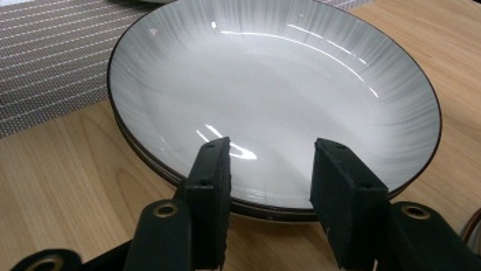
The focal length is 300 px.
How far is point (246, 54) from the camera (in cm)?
21.6
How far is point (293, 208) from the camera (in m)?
0.103
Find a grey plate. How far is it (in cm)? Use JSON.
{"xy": [275, 89], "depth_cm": 20.1}
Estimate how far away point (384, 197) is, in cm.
7.2
